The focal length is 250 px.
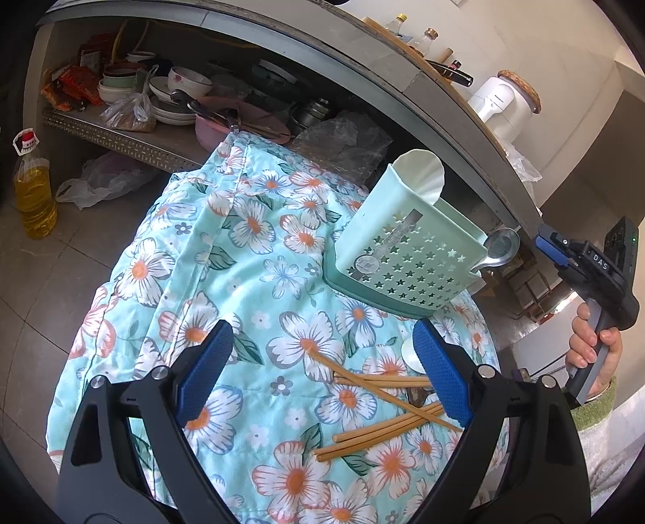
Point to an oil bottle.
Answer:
(34, 194)

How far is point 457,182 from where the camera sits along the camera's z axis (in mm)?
635

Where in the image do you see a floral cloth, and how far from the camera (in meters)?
(250, 258), 0.234 meters

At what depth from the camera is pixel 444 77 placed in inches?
12.51

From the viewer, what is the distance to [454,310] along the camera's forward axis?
1.241 ft

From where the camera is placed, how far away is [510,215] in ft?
1.807

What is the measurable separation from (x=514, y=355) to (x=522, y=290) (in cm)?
189.7

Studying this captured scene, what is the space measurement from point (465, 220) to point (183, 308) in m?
0.327

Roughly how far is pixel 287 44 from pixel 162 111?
0.396 meters

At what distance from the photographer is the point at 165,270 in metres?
0.179

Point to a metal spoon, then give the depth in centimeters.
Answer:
(498, 248), 27.2 centimeters

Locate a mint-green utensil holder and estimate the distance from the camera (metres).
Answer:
[408,258], 0.248 metres

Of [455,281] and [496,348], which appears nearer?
[455,281]

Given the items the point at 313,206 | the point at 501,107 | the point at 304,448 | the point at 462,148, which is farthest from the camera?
the point at 501,107

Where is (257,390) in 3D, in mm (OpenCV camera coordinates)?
(-49, 99, 160)

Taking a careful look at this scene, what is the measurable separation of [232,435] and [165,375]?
10.5cm

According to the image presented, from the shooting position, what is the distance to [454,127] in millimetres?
362

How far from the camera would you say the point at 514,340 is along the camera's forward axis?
84.80 inches

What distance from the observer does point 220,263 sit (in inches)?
8.35

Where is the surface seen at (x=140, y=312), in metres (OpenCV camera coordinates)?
(-0.141, 0.043, 0.149)

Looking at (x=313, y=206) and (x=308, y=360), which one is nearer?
(x=308, y=360)

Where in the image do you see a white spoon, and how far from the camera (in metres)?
(421,177), 0.242 metres
